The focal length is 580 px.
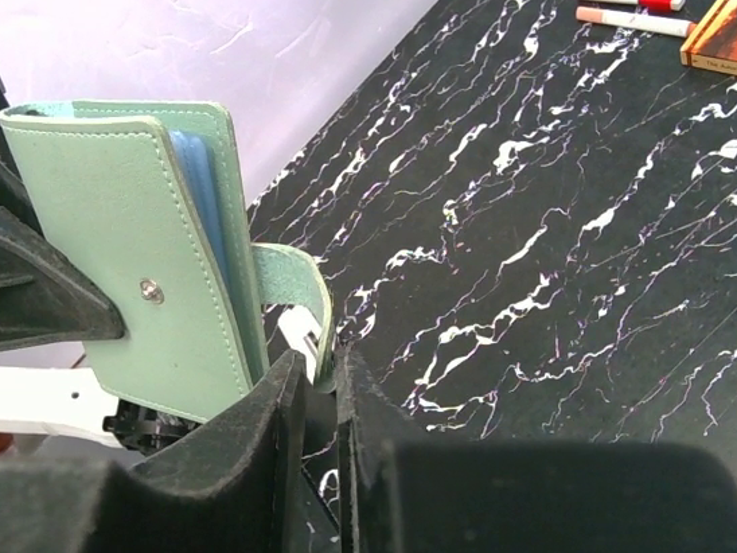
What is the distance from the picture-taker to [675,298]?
0.443 meters

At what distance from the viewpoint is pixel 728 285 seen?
1.407 feet

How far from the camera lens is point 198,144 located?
0.493 feet

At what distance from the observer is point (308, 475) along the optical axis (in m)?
0.539

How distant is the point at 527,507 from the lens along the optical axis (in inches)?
1.24

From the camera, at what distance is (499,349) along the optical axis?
0.497m

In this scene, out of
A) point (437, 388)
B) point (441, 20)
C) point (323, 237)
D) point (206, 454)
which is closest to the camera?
point (206, 454)

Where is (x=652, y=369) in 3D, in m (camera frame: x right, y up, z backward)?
(0.207, -0.068, -0.429)

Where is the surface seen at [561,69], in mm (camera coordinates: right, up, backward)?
(193, 208, -597)

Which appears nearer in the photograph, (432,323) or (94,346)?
(94,346)

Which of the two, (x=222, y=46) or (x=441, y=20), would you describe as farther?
(x=441, y=20)

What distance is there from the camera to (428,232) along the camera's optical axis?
59.2cm

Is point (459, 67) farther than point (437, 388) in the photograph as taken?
Yes

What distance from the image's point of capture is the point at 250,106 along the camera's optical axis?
0.743 meters

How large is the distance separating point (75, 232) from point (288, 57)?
0.615 metres

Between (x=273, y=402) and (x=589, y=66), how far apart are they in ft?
1.899

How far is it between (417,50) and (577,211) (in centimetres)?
32.8

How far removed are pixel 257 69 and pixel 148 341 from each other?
1.987ft

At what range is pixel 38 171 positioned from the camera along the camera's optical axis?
0.555ft

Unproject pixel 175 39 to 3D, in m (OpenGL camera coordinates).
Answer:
(-0.216, 0.264, -0.649)

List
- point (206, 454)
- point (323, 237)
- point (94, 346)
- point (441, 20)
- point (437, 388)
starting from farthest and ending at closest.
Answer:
1. point (441, 20)
2. point (323, 237)
3. point (437, 388)
4. point (94, 346)
5. point (206, 454)

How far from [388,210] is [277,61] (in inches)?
10.08

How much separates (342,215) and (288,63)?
22.2cm
